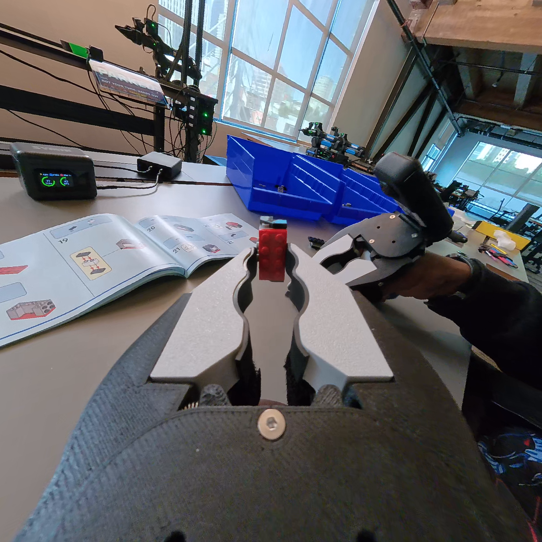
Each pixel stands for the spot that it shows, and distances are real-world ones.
As the crow flies, the spot at [501, 399] to the spot at [432, 81] is 7.03 metres.
Of the pair the spot at [501, 399] and the spot at [190, 429], the one farther out is the spot at [501, 399].
The spot at [49, 310] lies at roughly 0.18 metres from the camera.
